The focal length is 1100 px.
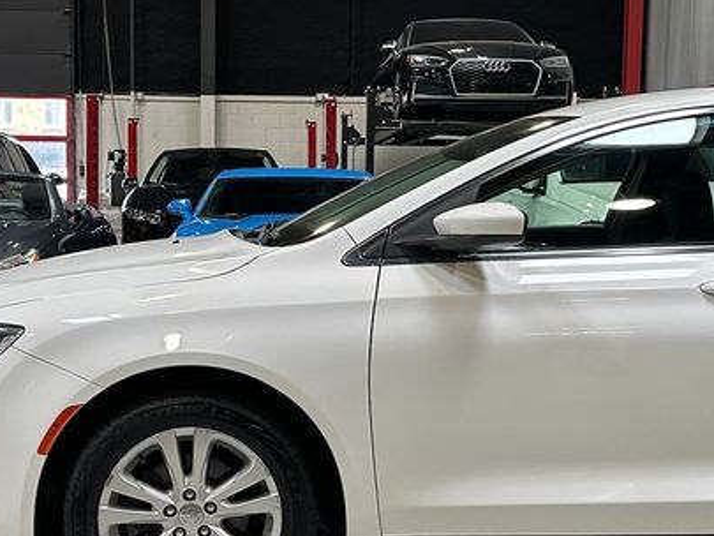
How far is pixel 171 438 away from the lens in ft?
10.3

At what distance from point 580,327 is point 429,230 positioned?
0.51 meters

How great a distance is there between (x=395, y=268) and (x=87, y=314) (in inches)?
34.5

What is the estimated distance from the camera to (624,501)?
3.05m

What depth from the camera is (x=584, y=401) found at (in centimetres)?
303

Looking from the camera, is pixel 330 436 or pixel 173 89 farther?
pixel 173 89

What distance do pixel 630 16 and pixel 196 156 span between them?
32.7ft

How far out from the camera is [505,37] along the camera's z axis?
10.9 meters

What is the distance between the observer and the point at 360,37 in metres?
22.2

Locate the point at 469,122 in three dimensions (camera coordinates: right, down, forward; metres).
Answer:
(1.03, -1.33, 10.08)

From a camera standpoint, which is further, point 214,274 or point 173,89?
point 173,89

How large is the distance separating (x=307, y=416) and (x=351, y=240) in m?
0.52

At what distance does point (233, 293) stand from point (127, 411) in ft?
1.49

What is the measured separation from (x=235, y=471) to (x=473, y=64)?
718 cm

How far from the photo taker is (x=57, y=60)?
22551 millimetres

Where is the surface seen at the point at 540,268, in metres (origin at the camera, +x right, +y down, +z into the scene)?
(0.52, 0.00, 3.08)

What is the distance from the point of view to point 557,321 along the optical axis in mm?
3032

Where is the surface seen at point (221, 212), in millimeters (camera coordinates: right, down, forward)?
(-1096, -449, 8983)

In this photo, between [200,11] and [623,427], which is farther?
[200,11]

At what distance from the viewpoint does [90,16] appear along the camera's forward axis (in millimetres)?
22613

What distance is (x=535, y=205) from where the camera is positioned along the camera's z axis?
10.7ft
